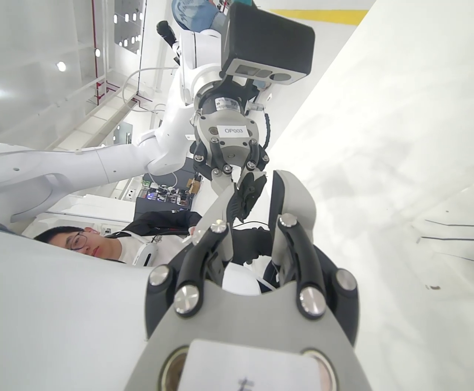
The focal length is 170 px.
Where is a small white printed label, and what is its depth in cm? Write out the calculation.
Location: (235, 130)
Edge pixels: (218, 131), (247, 131)
Size in the image = 247 - 218 = 29 px
Actual size ≈ 3.4 cm
Depth = focal length · actual size / size in the image = 170 · 3.4 / 29 = 19.9 cm
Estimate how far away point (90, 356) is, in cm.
20.4
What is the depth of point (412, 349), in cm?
18.9
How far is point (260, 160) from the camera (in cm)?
19.3
